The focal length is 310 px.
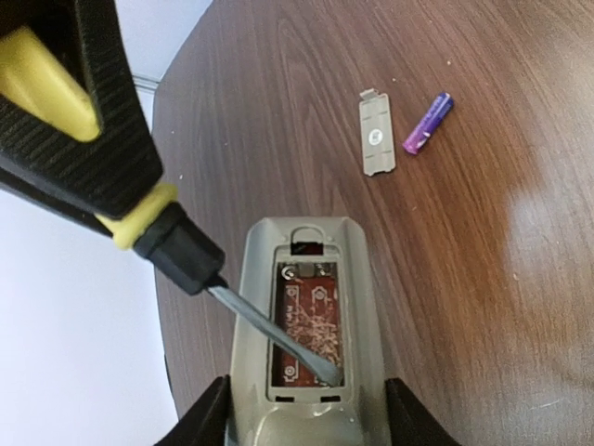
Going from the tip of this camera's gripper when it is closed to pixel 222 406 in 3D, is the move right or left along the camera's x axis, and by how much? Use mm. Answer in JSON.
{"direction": "left", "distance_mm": 25}

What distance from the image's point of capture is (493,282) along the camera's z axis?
5.77 inches

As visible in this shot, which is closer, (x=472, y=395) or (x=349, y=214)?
(x=472, y=395)

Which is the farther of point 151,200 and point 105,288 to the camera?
point 105,288

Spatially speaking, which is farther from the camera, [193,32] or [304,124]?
[193,32]

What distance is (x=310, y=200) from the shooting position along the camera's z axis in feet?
0.817

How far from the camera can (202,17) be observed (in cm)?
48.2

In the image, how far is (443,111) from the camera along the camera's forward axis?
0.165 meters

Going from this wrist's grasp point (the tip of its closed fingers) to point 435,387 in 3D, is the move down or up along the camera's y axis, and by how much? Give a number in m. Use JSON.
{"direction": "down", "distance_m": 0.042}

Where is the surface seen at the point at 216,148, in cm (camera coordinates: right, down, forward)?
(-11.1, -10.5, 37.1)

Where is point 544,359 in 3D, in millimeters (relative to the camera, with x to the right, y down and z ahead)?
(124, 66, 120)

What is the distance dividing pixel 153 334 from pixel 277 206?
40.8 cm

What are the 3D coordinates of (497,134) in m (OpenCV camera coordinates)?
(0.108, -0.055, 0.146)

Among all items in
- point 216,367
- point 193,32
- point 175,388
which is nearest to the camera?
point 216,367

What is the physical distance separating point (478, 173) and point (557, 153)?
4.7 cm

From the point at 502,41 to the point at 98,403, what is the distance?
2.216 feet

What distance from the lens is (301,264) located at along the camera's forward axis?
0.110 metres

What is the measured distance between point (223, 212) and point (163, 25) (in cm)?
50.7

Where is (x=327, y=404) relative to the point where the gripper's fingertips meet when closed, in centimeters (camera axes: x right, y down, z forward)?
(0.5, -0.6, -1.6)

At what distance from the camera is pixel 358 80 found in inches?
8.59

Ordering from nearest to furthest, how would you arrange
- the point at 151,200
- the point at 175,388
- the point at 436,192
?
the point at 151,200
the point at 436,192
the point at 175,388

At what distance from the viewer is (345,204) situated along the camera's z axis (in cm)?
22.3

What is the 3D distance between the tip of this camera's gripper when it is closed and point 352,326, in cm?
2.7

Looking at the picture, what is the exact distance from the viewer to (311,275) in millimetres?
110

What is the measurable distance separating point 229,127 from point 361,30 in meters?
0.196

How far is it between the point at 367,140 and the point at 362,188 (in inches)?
1.33

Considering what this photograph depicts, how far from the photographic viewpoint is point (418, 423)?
6.5 cm
